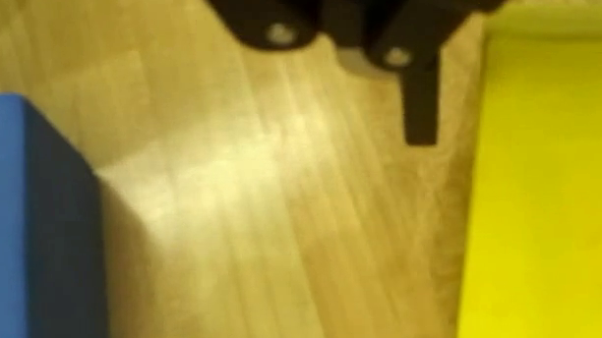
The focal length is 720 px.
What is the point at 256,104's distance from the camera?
20.3cm

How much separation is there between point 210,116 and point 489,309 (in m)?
0.092

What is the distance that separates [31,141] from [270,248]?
0.058 m

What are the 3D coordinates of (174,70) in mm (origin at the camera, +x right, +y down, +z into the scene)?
(-34, -28, 212)

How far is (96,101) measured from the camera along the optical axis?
21.1 centimetres

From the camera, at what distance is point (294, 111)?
7.88 inches

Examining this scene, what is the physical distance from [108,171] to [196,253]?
34 mm

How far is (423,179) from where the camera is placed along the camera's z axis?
7.31 inches

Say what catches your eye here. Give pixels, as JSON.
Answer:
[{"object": "yellow wedge-like block", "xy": [565, 223]}]

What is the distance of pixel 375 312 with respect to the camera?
6.83 inches

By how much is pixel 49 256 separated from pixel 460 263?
0.092m

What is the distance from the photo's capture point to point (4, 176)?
0.161 m

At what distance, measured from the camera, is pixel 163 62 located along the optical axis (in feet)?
0.700

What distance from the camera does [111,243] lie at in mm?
193

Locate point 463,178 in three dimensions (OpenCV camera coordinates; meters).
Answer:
(0.042, 0.002, 0.184)
